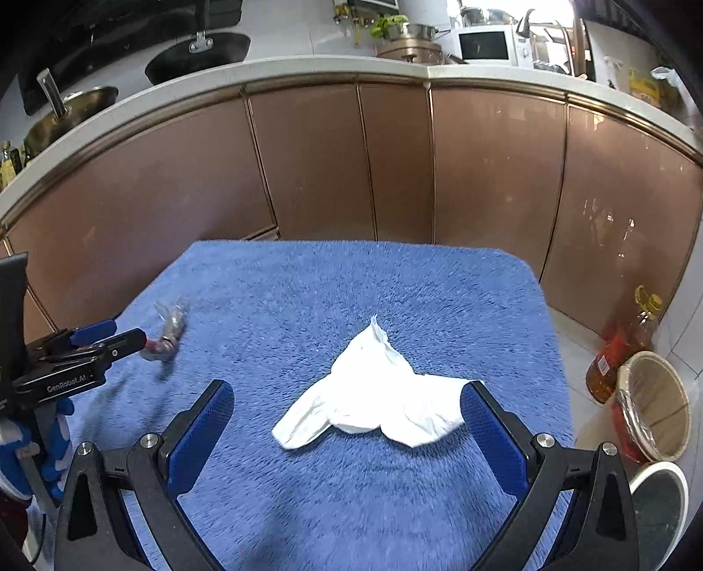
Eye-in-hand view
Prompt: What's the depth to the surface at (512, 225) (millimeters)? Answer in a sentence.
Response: It's about 696 millimetres away.

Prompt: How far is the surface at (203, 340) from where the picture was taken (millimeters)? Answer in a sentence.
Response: The camera is 262 millimetres from the surface at (203, 340).

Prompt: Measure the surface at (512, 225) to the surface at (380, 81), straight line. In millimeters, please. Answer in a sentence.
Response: I get 573 millimetres.

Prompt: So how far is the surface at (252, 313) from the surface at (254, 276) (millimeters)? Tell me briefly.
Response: Around 74 millimetres, point to point.

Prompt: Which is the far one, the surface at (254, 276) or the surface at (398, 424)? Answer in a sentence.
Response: The surface at (254, 276) is more distant.

